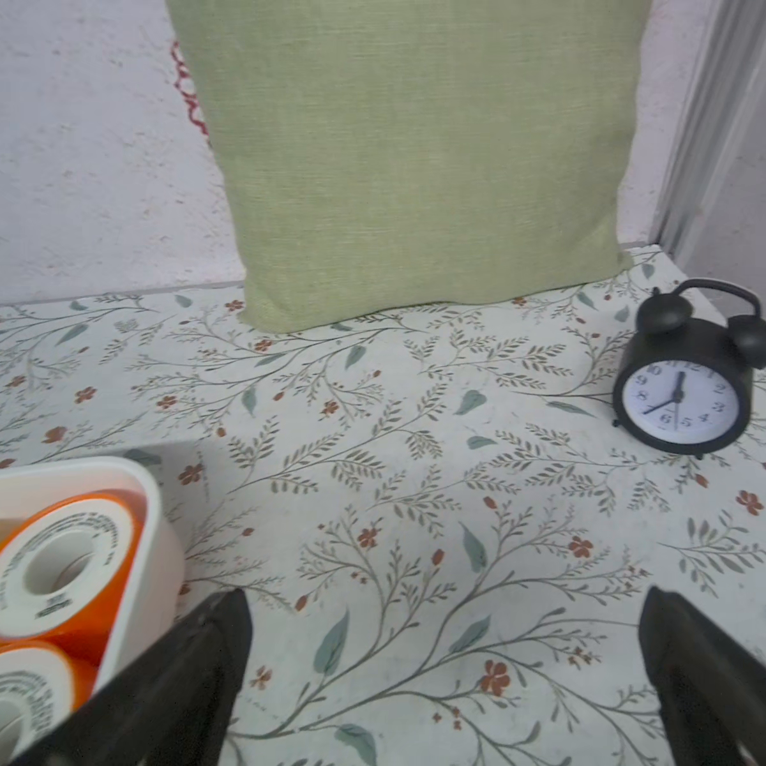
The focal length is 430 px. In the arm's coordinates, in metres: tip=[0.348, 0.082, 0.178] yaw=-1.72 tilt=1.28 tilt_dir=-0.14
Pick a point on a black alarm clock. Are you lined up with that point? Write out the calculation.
Black alarm clock: at (681, 394)
Spot straight below the gripper: (457, 754)
Offset right in the picture ≈ 0.159 m
Offset up in the picture ≈ 0.175 m
Picture right, in the arm's axes = (cos(yaw), sin(yaw)) = (cos(-1.72), sin(-1.72)) = (-0.149, -0.989)
Picture up, in the arm's axes = (-sin(yaw), cos(yaw)) = (0.989, -0.149)
Move = offset right × picture right + offset up × picture up = 0.159 × (-0.149, -0.989) + 0.175 × (0.989, -0.149) = (0.149, -0.183) m
Goal = tip + move = (0.348, 0.082) + (0.149, -0.183) = (0.497, -0.101) m
Length of the move = √(0.149² + (-0.183)²) = 0.236 m
Lined up (within 0.02 m)? 0.236 ≥ 0.02, so no
